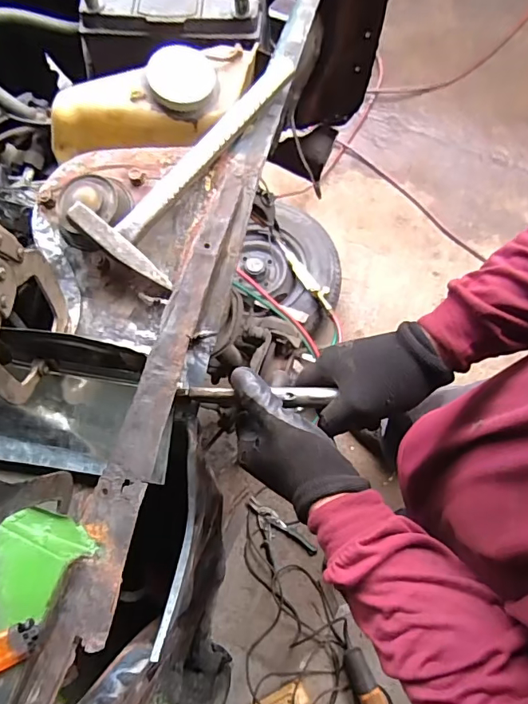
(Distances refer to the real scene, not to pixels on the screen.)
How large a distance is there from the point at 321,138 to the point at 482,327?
2.776 ft

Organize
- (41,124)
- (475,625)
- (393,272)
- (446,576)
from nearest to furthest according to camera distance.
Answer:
(475,625), (446,576), (41,124), (393,272)

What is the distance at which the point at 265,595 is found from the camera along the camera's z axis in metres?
1.24

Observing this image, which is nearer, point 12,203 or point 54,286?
point 54,286

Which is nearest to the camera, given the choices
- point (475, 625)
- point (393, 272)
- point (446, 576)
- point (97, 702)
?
point (475, 625)

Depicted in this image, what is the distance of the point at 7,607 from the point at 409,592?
28.6cm

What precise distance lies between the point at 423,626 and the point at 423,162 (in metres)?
1.96

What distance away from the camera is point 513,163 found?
6.450ft

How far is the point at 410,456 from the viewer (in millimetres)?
579

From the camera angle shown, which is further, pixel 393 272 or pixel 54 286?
pixel 393 272

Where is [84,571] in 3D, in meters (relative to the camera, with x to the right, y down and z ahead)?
(-0.140, 0.175, 0.354)

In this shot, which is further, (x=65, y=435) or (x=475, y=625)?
(x=65, y=435)

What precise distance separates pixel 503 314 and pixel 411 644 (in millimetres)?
257

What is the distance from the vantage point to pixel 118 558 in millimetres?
358

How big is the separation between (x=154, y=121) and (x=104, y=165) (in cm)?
7.6

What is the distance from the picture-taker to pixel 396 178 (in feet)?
6.33

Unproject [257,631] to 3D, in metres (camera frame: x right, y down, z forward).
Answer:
(-0.017, 0.774, 1.197)

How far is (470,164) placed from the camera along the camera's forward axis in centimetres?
195.6

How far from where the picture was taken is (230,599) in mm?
1244

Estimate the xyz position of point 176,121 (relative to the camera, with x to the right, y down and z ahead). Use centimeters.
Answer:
(-9.3, -24.0, 56.5)

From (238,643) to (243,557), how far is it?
22.6cm

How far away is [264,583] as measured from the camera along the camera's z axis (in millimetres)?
1251

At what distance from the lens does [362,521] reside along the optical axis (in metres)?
0.36
